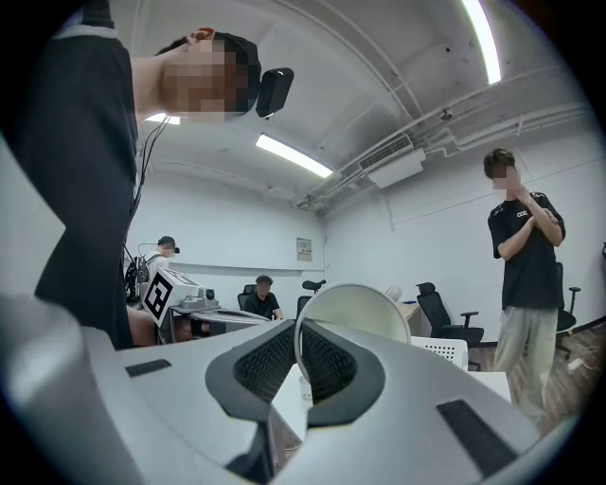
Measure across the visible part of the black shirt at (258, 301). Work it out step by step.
Real span ≈ 46.2 cm
Edge pixels: (247, 298), (278, 308)
Span in the image = √((278 − 247)² + (308 − 298)²) = 33 px
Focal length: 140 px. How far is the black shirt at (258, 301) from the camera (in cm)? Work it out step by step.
Depth = focal length × real span / span in the image = 140 × 46.2 / 33 = 196.0 cm
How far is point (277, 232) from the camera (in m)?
3.15
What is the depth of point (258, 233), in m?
2.90
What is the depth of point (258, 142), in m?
1.52
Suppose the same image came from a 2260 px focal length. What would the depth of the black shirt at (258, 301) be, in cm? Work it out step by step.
Depth = focal length × real span / span in the image = 2260 × 46.2 / 33 = 3164.0 cm
